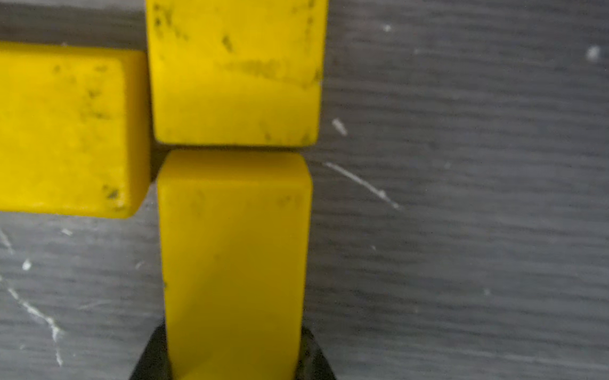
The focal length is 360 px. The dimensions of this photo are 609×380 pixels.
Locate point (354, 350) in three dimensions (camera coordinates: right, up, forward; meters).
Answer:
(0.012, -0.038, 0.103)

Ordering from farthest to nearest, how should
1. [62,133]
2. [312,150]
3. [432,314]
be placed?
[432,314]
[312,150]
[62,133]

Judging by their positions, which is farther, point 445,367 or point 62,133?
point 445,367

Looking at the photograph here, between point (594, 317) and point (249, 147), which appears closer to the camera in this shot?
point (249, 147)

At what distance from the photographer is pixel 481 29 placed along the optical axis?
0.071 metres

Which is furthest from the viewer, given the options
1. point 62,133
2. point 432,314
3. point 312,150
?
point 432,314

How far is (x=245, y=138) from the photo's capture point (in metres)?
0.064

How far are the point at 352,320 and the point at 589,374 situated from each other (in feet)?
0.213

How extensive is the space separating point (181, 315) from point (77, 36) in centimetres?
5.7

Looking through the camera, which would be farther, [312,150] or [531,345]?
[531,345]

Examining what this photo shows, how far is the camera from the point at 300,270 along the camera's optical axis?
0.242 feet

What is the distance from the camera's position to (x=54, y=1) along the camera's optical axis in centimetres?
5.8

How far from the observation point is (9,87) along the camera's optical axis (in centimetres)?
5.2

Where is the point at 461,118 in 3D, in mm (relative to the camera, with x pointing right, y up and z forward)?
(31, 14, 78)

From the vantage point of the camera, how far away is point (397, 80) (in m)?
0.073

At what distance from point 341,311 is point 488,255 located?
3.7 centimetres

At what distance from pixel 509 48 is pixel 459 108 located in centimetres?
1.4

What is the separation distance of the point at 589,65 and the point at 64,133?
10.0 centimetres

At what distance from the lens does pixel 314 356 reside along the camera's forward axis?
0.085 metres

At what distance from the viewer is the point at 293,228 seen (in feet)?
0.229

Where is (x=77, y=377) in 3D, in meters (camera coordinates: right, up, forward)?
(-0.064, -0.049, 0.098)

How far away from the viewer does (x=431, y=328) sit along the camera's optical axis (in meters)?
0.102

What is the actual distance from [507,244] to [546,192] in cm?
1.4
